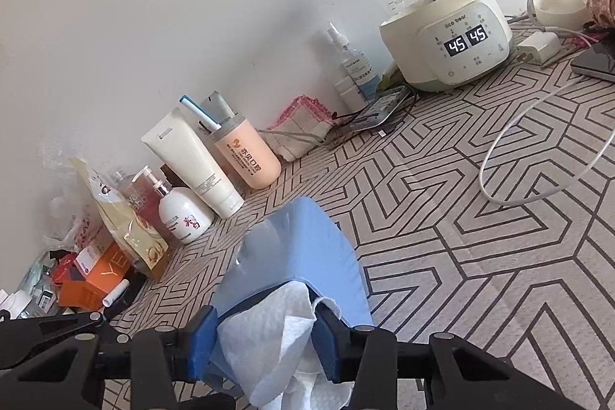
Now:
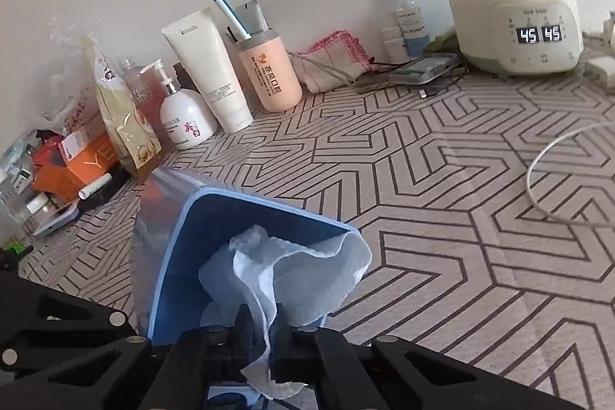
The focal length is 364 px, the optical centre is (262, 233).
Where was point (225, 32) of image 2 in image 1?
[198, 127]
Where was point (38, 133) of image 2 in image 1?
[51, 254]
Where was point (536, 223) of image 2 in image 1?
[494, 215]
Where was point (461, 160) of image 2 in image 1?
[422, 183]
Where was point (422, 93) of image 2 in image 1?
[382, 133]
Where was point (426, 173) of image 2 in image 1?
[395, 205]
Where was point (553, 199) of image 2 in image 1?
[505, 188]
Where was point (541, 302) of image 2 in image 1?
[508, 279]
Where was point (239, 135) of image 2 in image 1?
[234, 218]
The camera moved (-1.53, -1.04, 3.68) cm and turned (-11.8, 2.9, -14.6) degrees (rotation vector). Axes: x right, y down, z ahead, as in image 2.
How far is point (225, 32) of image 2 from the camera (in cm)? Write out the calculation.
Same point in image 1: (198, 127)
Lens distortion: too large to triangulate
Estimated depth ≈ 46.9 cm
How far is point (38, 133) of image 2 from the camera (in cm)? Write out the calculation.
Same point in image 1: (51, 254)
Lens distortion: too large to triangulate
Estimated depth ≈ 61.4 cm
